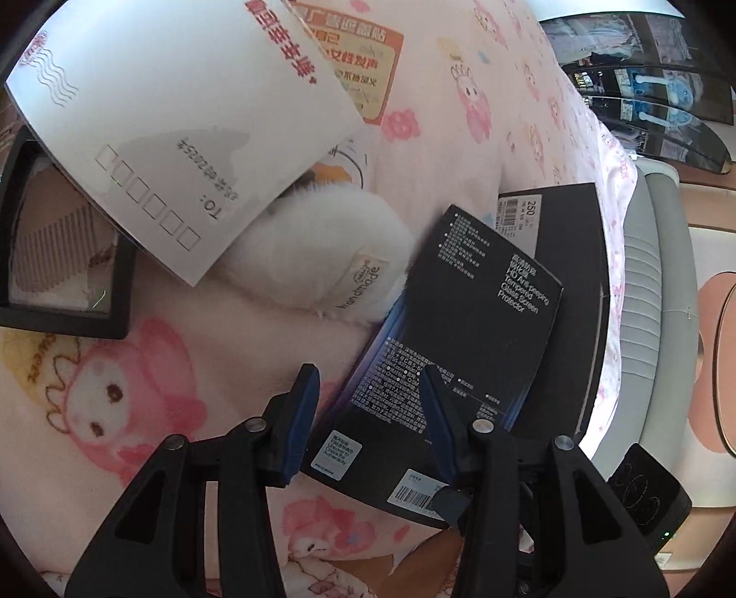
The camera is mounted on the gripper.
camera range to the white envelope at <183, 138> = 5.9cm
depth at the white plush toy at <330, 267> = 10.7cm
front-most of the orange printed card at <368, 60>, the surface at <273, 93> = The surface at <273, 93>
the surface at <465, 366> distance from viewpoint = 14.4cm
